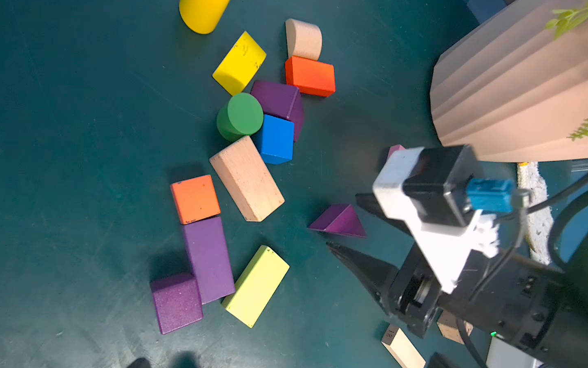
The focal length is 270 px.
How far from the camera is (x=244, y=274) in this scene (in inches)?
9.03

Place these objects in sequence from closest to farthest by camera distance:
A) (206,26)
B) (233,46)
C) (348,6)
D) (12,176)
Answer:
(12,176) → (206,26) → (233,46) → (348,6)

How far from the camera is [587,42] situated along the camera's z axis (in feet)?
0.79

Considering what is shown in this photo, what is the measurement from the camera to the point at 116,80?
7.78 inches

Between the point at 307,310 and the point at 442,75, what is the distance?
31.7 cm

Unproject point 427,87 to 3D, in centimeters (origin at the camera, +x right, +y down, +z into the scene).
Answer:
(18.0, -12.0, 38.9)

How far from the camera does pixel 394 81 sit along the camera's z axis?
0.35 meters

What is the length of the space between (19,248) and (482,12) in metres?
0.62

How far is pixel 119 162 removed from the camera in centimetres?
19.5

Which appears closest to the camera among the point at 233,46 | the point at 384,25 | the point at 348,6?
the point at 233,46

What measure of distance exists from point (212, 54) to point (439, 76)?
29.1 cm

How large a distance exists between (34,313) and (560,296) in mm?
320

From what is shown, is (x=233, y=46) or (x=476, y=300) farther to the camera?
(x=233, y=46)

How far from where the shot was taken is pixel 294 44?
0.26 m

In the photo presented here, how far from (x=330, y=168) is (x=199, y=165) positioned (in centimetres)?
13.5

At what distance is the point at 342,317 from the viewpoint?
11.52 inches

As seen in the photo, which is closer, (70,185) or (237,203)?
(70,185)

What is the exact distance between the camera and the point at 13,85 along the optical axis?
0.17 meters

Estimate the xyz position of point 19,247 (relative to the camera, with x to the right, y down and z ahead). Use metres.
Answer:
(-0.171, 0.037, 0.163)

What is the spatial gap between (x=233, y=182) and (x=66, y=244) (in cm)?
11.7

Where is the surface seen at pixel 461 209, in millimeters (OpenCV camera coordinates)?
(83, 13, 138)

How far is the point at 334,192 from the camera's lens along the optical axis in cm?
29.6

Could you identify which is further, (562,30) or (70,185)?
(562,30)
